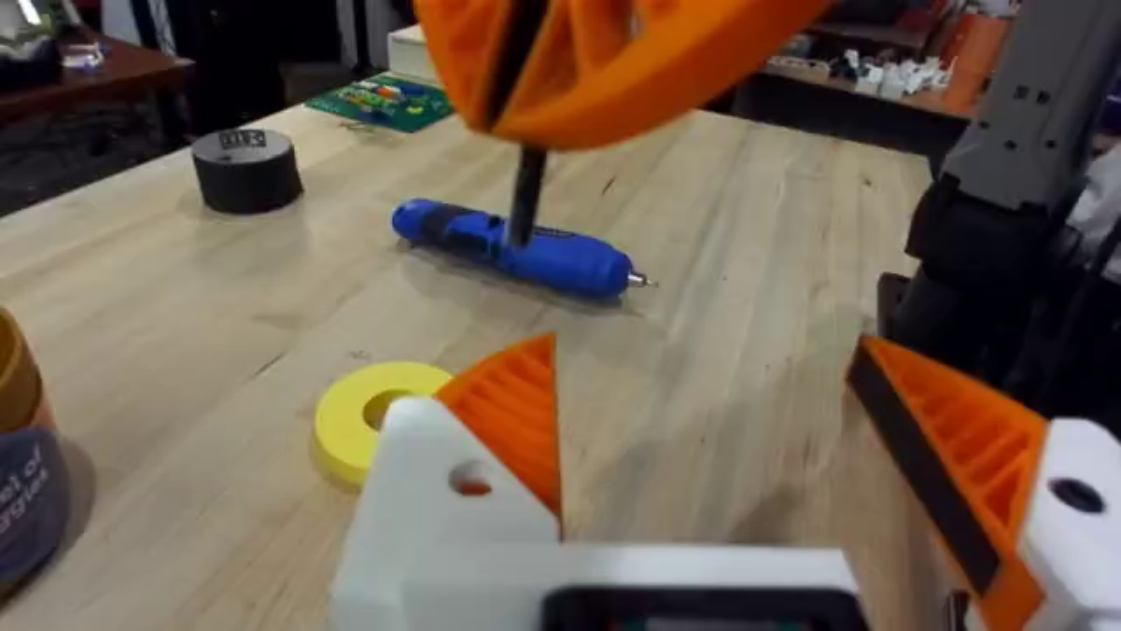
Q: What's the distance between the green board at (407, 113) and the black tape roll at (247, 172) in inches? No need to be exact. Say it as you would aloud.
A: Twelve inches
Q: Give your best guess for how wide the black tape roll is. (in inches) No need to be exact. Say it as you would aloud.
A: Three inches
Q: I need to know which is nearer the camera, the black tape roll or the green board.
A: The black tape roll
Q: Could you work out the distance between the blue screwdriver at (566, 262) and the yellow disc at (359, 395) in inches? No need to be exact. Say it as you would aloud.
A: Seven inches
